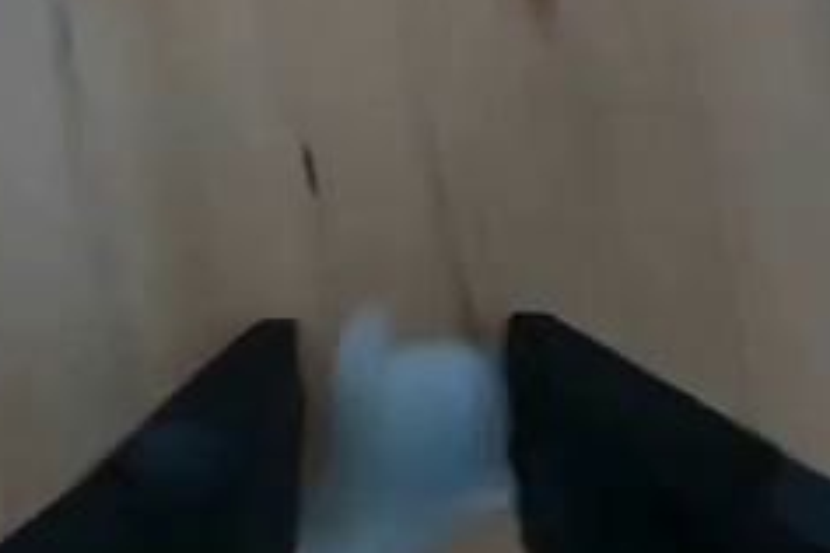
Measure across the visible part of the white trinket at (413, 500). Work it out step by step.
True span ≈ 1.4 cm
Endpoints: (317, 479), (477, 514)
Span in pixels = √((477 − 317)² + (514 − 479)²) = 164 px
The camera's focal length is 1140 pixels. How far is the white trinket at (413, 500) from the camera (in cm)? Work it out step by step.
Distance = focal length × true span / span in pixels = 1140 × 1.4 / 164 = 9.7 cm
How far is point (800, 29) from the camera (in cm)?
10.1
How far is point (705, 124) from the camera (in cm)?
10.0
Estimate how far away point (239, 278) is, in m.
0.097
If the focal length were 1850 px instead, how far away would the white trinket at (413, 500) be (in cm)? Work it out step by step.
Distance = focal length × true span / span in pixels = 1850 × 1.4 / 164 = 15.8 cm
